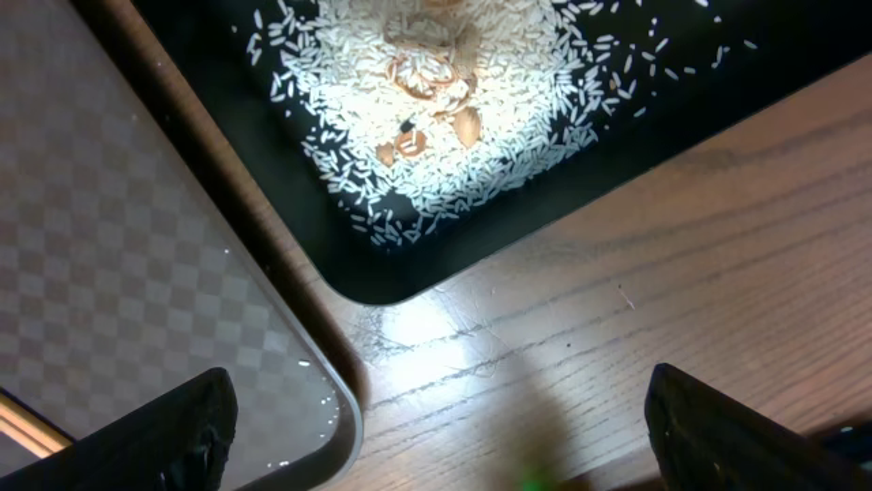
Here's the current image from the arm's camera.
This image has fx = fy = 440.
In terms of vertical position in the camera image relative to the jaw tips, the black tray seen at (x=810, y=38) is further up.
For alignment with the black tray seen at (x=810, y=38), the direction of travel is right.
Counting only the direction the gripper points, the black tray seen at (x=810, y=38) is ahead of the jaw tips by 5 in.
